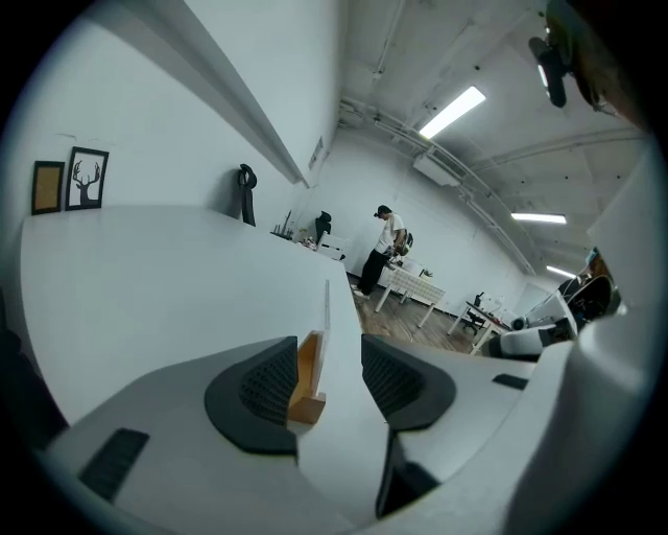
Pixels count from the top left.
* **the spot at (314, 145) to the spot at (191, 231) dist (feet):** 7.2
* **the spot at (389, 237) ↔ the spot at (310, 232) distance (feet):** 5.2
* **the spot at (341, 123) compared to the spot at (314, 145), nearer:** spot at (314, 145)
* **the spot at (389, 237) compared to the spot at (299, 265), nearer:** spot at (299, 265)
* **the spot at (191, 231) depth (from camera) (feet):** 1.4
